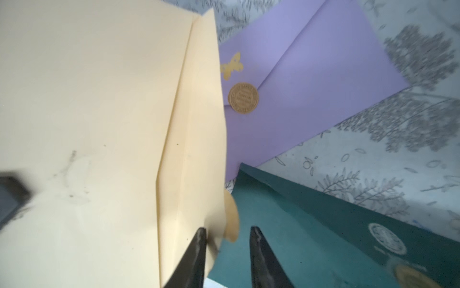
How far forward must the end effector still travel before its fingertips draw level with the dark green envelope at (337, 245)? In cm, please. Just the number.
2.2
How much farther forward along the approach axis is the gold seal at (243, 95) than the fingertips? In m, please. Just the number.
0.088
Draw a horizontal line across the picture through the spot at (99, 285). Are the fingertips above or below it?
above
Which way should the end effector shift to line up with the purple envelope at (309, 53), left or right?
right
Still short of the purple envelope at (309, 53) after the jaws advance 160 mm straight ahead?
no
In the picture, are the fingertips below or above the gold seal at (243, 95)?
below
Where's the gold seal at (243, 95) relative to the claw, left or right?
right
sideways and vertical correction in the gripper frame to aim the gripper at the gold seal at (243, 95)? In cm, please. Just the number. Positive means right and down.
(1.3, -5.9)
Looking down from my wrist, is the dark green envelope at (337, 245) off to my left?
no
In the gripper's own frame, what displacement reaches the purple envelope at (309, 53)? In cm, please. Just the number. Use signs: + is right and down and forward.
(6.8, -9.1, 9.2)
